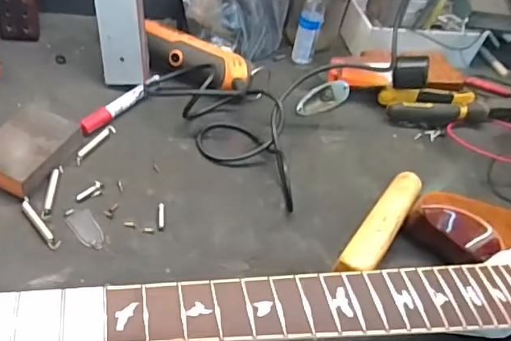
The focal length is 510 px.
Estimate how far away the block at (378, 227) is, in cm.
50.3
